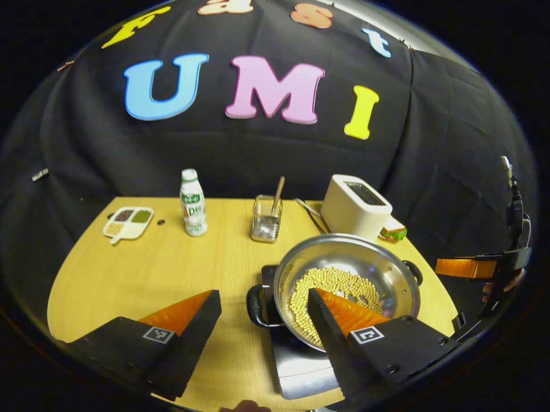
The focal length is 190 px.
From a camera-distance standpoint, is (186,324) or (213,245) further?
(213,245)

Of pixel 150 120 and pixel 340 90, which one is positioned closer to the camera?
pixel 150 120

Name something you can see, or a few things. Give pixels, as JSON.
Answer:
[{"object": "induction cooktop", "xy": [302, 372]}]

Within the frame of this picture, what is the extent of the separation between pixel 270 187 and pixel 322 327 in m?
0.702

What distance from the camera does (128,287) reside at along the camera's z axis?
27.6 cm

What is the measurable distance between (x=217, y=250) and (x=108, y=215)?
47.5cm

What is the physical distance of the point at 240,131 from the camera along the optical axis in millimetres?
617

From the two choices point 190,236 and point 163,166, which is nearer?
point 190,236

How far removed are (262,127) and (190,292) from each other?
637 mm

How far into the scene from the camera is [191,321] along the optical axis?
0.082 metres

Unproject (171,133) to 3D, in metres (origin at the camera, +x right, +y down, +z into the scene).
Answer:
(-0.374, -0.306, 0.547)

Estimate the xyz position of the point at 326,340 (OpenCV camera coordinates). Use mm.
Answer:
(33, 92, 80)

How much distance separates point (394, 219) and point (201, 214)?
0.649 metres

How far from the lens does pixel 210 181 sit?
2.284 feet

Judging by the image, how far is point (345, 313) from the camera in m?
0.097

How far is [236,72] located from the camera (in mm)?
472

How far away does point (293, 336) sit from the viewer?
0.750 feet

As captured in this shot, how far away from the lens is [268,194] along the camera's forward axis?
78.8 centimetres
